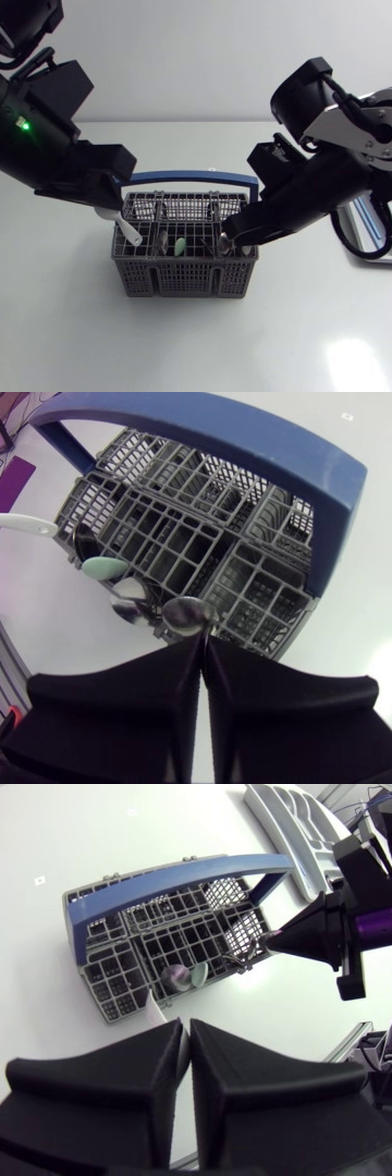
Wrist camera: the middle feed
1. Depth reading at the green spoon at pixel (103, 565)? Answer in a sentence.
The depth is 0.148 metres.
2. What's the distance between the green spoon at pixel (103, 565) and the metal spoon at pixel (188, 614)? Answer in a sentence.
It comes to 0.063 metres.
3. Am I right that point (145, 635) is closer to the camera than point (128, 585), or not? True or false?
false
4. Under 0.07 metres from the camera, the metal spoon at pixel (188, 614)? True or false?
false
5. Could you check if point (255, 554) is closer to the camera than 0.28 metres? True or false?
true
